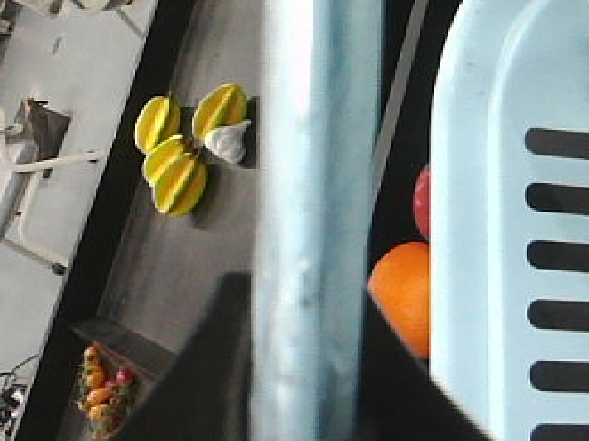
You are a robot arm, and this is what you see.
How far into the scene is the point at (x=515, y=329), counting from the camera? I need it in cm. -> It's roughly 25.1 cm from the lens.
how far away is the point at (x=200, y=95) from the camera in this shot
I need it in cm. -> 141.0 cm or so.
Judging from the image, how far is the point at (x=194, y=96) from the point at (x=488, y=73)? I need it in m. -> roughly 1.203 m
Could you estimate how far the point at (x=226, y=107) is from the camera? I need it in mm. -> 1215 mm.
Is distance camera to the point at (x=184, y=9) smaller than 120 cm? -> no
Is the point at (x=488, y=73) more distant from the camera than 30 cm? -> no
